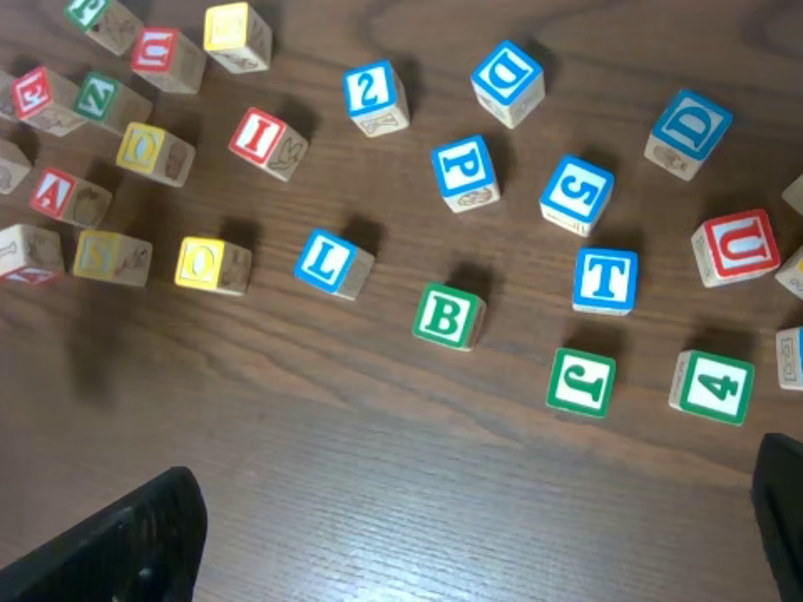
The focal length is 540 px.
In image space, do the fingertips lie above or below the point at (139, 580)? The fingertips appear above the point at (139, 580) in the picture.
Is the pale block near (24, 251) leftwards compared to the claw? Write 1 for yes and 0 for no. 1
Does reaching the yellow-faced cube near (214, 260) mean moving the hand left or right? The answer is left.
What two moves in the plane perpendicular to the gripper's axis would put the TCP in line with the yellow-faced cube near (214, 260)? The gripper should go 14.7 cm left and 4.2 cm down.
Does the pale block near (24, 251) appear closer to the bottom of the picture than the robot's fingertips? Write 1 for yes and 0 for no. 0.
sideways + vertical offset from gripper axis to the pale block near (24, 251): To line the gripper up with the pale block near (24, 251) in its own frame, it should move 28.9 cm left and 4.8 cm down.
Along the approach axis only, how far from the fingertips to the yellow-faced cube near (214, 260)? Still 23.0 cm.
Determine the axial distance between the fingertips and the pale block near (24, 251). 26.1 cm in the pointing direction.
